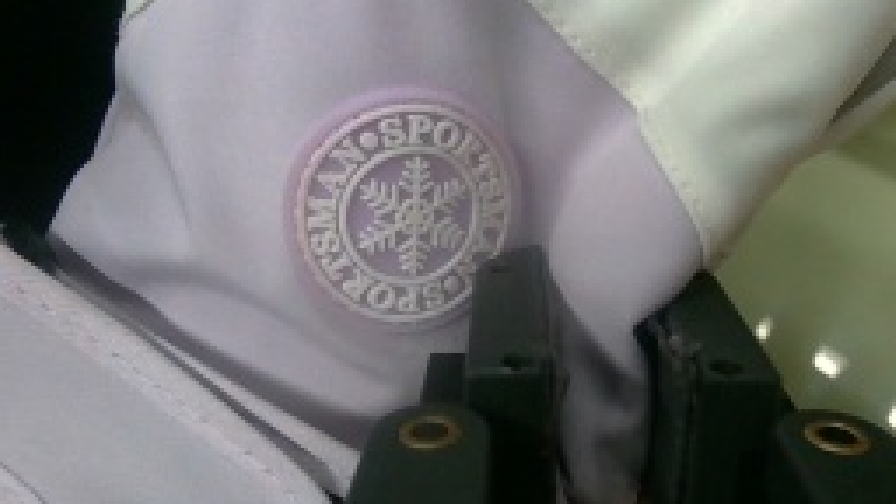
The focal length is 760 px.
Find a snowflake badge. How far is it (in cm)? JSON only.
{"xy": [404, 204], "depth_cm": 8.6}
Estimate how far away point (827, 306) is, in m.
0.224
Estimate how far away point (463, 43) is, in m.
0.084
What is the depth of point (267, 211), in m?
0.086
